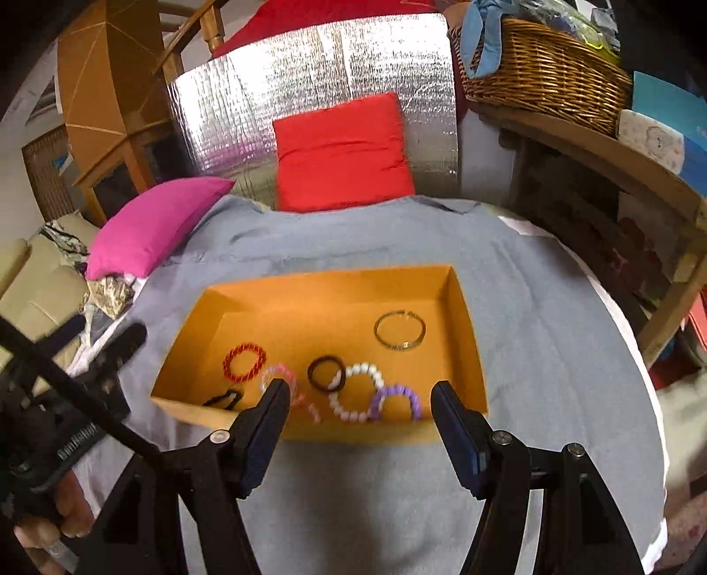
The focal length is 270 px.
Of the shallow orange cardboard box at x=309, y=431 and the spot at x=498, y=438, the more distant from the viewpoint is the shallow orange cardboard box at x=309, y=431.
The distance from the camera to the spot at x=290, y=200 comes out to 72.1 cm.
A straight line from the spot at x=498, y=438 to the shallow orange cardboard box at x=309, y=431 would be 19.2 cm long.
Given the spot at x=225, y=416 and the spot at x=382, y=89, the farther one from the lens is the spot at x=382, y=89.
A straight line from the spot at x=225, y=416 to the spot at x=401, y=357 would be 20.7 cm long.
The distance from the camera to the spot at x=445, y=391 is 10.1 cm.
